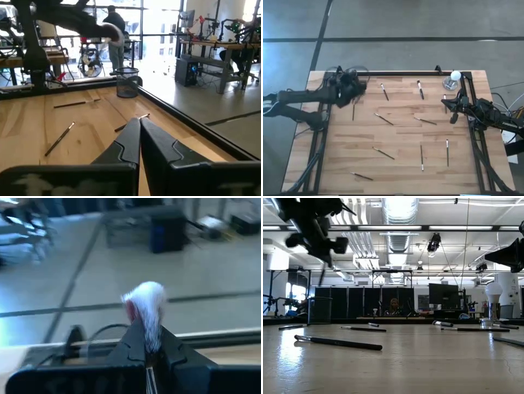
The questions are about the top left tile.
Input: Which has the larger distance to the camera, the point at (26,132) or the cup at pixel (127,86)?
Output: cup at pixel (127,86)
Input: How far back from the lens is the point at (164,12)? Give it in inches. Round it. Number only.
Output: 177
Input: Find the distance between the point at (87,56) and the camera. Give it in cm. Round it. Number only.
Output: 399
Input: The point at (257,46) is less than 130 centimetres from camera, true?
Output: no
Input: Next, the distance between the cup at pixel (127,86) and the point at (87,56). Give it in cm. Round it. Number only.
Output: 356
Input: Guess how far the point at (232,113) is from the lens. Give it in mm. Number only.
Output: 2446
